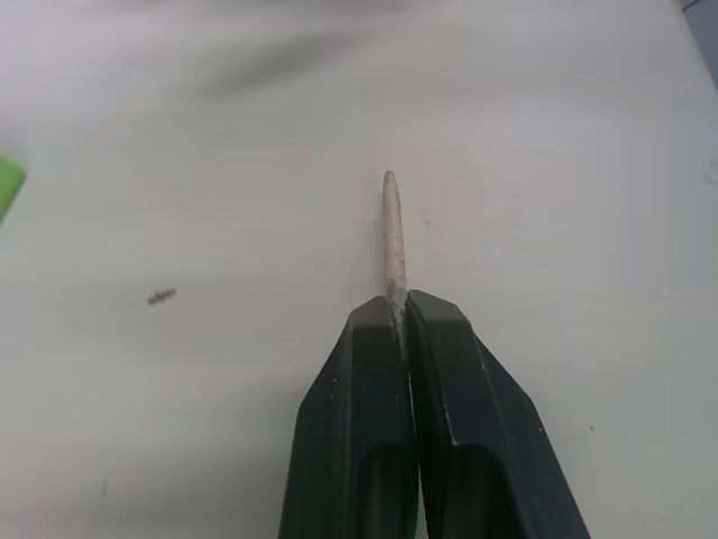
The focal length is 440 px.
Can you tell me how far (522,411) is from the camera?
0.063 m

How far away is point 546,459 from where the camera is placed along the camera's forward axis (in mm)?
58

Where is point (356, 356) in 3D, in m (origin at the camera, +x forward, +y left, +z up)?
(0.068, 0.000, -0.014)

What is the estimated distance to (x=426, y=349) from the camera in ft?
0.228

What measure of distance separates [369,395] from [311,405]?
10 mm

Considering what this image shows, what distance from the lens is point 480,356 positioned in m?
0.068

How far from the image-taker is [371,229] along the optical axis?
4.56 inches

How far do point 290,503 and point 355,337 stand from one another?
0.026 m

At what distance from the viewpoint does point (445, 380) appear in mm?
64

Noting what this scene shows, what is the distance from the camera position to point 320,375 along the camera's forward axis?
7.1 centimetres

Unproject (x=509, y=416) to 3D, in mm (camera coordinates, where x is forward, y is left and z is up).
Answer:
(62, -21, -21)

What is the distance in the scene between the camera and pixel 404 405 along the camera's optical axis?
6.2 centimetres

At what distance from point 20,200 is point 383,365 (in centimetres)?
14.4

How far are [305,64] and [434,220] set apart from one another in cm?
8.5

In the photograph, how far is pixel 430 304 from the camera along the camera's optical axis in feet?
0.276

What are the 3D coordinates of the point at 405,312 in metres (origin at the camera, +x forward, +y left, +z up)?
(0.087, -0.009, -0.009)
